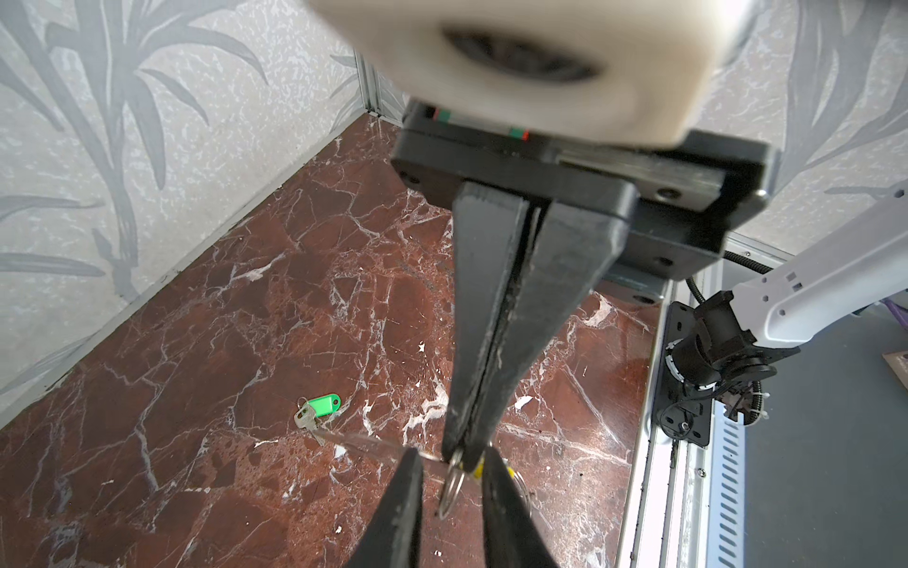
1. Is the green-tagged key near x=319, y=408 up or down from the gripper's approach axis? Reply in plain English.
It's down.
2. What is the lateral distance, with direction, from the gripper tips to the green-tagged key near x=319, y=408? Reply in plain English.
Just about 169 mm to the left.
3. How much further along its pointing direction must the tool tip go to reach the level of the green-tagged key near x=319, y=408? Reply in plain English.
244 mm forward.
